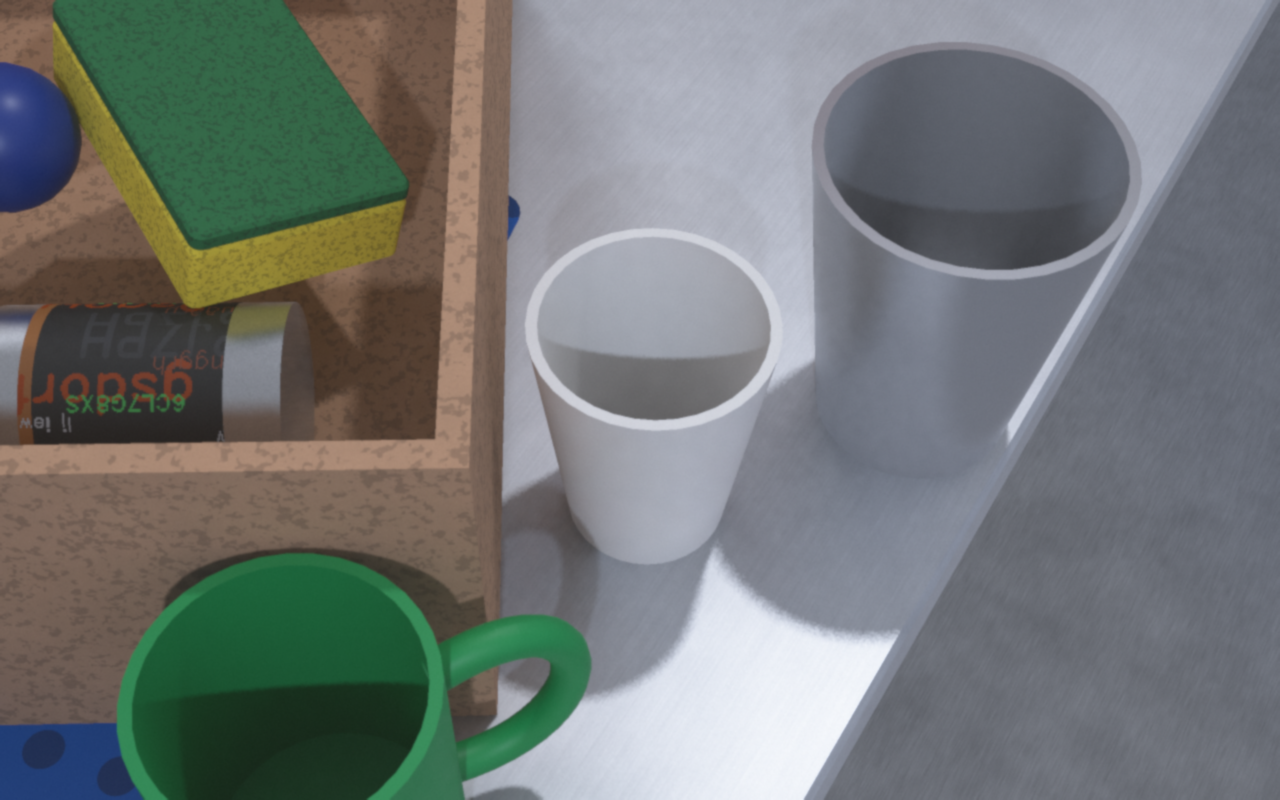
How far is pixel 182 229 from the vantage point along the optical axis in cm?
42.6

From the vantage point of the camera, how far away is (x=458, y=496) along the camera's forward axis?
1.140ft

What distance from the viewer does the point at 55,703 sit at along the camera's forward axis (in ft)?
1.383

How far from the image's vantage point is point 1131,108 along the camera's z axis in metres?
0.578

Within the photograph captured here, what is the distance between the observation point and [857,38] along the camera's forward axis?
596mm

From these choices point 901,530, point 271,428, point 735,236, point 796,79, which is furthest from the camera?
point 796,79

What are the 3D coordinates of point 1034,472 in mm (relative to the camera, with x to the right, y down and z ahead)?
(365, 67, 1504)

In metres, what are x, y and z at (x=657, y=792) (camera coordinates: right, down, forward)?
(0.005, 0.102, 0.424)

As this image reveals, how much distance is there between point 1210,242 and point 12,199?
4.730 ft

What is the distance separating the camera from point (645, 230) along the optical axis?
1.413 ft

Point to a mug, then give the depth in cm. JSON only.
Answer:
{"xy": [324, 689], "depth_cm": 40.7}

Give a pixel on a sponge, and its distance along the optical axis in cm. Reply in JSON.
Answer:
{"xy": [228, 141], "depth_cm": 44.6}

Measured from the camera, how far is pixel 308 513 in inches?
13.82

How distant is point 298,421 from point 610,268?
0.100 metres

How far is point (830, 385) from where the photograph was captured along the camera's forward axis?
1.543 ft

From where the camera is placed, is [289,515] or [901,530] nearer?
[289,515]

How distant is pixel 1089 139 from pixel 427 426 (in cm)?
20.6

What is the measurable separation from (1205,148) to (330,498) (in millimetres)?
1591
